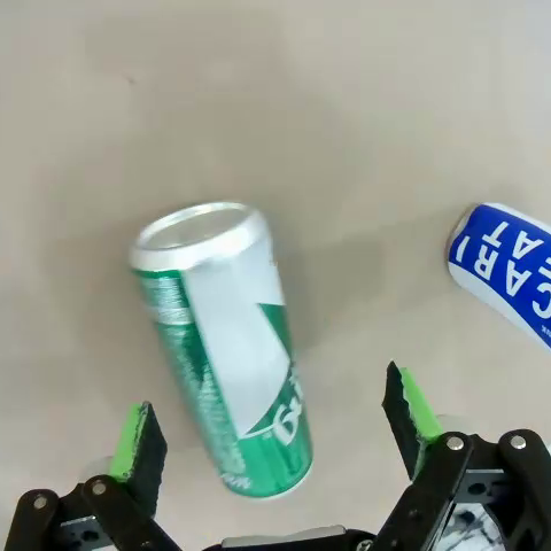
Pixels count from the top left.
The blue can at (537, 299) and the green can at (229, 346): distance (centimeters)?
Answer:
12.6 cm
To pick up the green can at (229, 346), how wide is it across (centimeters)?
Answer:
4.5 cm
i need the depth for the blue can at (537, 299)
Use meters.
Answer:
0.143 m
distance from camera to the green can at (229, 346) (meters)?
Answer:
0.141 m
